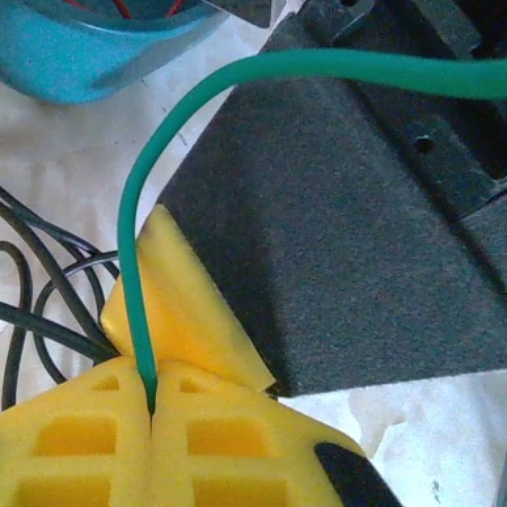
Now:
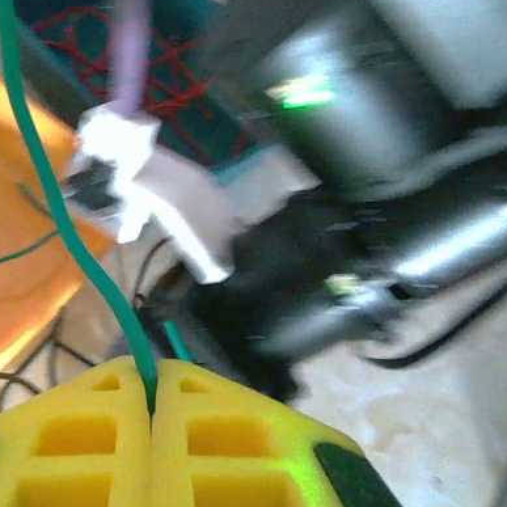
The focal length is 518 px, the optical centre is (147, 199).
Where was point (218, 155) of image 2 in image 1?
[144, 2]
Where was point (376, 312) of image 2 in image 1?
moved
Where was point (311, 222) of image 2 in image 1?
moved
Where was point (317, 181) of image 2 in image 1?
moved
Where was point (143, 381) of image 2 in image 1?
on the gripper
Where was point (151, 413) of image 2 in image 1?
on the gripper
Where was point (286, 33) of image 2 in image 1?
moved
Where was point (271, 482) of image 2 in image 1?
on the gripper
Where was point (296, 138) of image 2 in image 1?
moved
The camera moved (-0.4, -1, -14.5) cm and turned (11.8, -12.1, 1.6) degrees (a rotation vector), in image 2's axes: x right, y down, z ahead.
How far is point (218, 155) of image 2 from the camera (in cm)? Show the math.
In image 1: (144, 2)
Lens distortion: small
Corrected for the turn = (144, 2) rotated by (-11.8, 12.1, -1.6) degrees = (248, 113)
Parallax in y = 113 − 155 = -42 px
Pixels from centre = 113 − 199 = -86 px
Depth = (focal length × move down − pixels from centre × move ahead) / parallax = (518 × (-1) − (-86) × (-14.5)) / (-42) = (-518 − 1247) / (-42) = -1765 / (-42) = 42.0 cm
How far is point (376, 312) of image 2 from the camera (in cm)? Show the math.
In image 1: it moved, so can't triangulate
Estimated depth ≈ 17.0 cm
